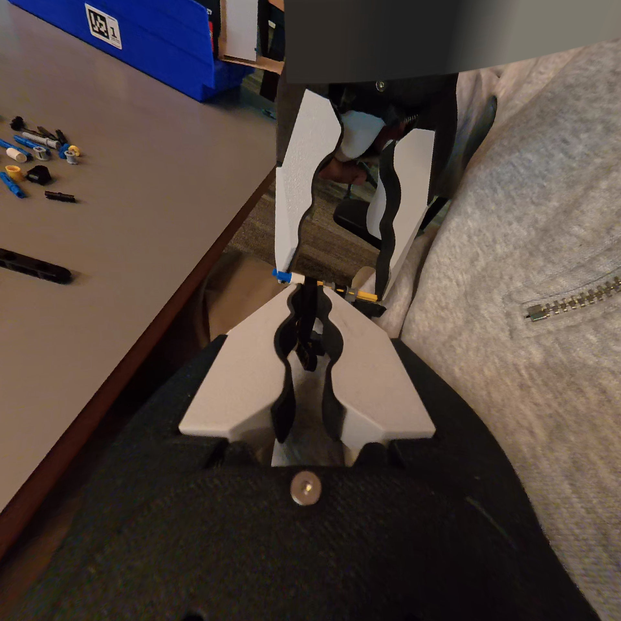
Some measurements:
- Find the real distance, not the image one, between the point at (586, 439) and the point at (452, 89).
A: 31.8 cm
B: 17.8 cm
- B
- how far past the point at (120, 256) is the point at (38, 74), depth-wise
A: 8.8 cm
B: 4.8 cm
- A
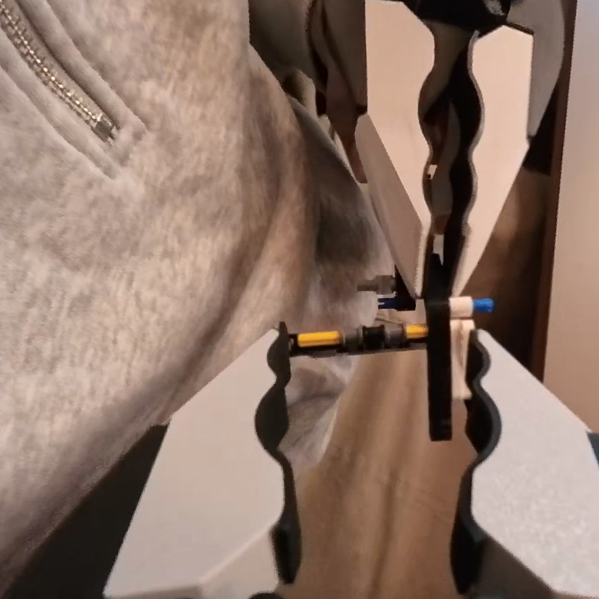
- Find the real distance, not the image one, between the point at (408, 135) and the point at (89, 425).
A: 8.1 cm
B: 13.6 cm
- B
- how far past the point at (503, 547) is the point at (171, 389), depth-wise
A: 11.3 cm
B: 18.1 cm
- A
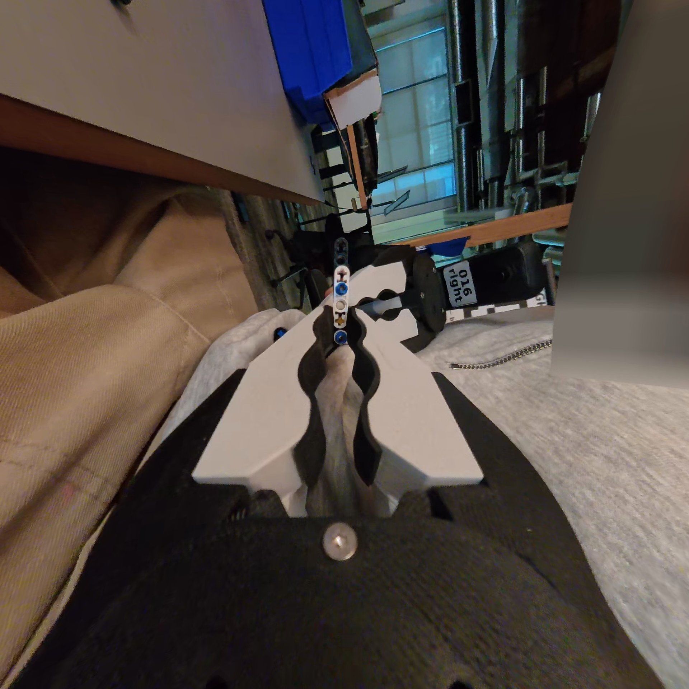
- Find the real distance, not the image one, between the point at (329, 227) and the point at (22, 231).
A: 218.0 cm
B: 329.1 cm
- A
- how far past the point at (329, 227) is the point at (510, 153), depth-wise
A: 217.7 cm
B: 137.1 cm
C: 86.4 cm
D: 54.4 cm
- A
